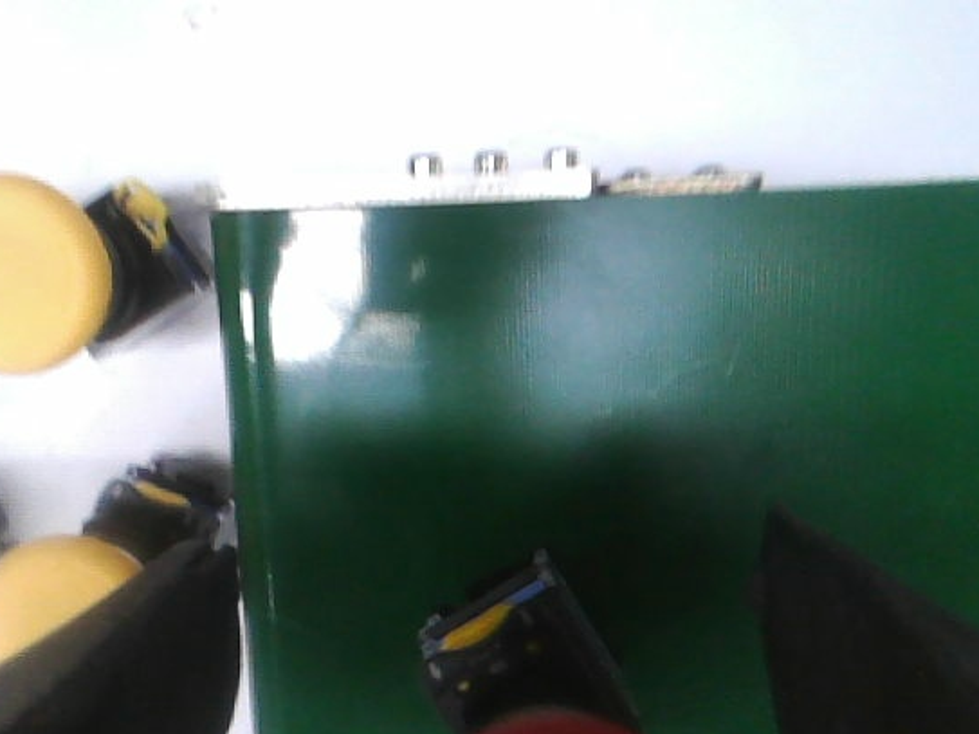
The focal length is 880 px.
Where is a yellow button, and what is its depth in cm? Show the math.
Location: (15, 271)
Endpoints: (14, 175), (14, 372)
Size in pixels = 372 - 175 = 197 px
True size ≈ 3.9 cm
Distance = focal length · true size / size in pixels = 880 · 3.9 / 197 = 17.4 cm
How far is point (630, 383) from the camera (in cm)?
18.4
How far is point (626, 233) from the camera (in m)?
0.179
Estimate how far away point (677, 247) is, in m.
0.180
